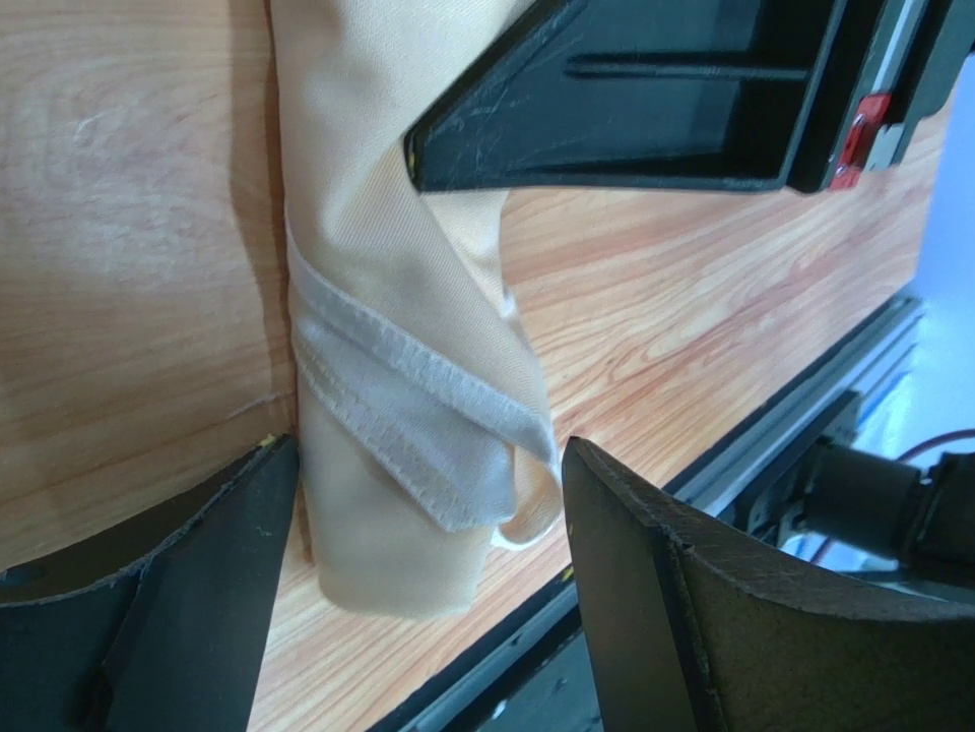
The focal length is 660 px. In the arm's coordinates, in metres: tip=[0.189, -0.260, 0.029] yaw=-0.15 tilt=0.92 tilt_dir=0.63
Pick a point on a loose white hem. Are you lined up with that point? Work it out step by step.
Loose white hem: at (411, 397)
Where the gripper would land if lowered straight down: (426, 456)
Gap right in the picture ~ -0.003 m
Gap up in the picture ~ 0.015 m
Picture right, in the arm's axes = (cos(yaw), sin(yaw)) = (cos(-0.15), sin(-0.15)) = (0.989, -0.149)
Picture up, in the arm's axes = (-sin(yaw), cos(yaw)) = (0.149, 0.989)
Move = gap right * picture right + gap up * picture up = -0.003 * (0.989, -0.149) + 0.015 * (0.149, 0.989) = (-0.001, 0.015) m
New position = tip + move = (0.189, -0.260) + (-0.001, 0.015) = (0.188, -0.245) m
Length of the move = sqrt((-0.001)**2 + 0.015**2) = 0.015 m
Lined up (within 0.02 m)? 0.015 < 0.02, so yes
